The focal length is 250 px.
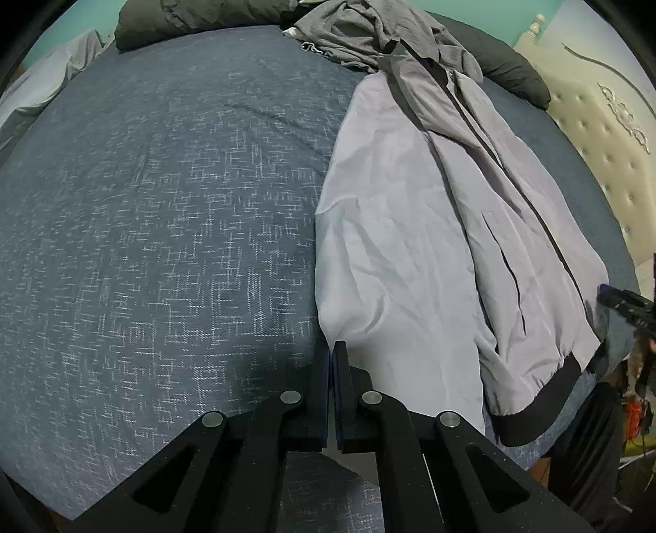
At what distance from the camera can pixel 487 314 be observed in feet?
0.69

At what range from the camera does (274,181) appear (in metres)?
0.23

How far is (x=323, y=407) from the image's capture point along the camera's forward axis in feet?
0.26

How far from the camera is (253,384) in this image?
16.3 centimetres

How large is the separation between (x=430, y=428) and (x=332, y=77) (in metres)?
0.49

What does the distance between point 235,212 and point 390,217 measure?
0.459ft

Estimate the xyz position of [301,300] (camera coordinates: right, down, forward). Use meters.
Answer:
(-0.020, 0.018, 0.193)

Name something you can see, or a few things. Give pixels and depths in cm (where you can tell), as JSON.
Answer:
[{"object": "jacket", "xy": [410, 229], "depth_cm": 21.9}, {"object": "tufted headboard", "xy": [606, 135]}]

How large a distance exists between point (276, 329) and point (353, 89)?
0.39 m

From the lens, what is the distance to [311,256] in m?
0.21

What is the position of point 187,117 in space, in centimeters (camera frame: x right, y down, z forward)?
(-18.7, -21.3, 24.9)

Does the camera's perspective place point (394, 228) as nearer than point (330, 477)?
No

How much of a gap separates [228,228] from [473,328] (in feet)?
0.76

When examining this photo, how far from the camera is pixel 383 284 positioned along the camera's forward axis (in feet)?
0.58

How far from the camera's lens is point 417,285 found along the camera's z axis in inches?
7.52

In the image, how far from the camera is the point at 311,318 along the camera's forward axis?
0.621ft

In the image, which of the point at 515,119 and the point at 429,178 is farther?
the point at 515,119

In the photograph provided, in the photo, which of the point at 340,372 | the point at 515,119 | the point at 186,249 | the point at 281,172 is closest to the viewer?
the point at 340,372
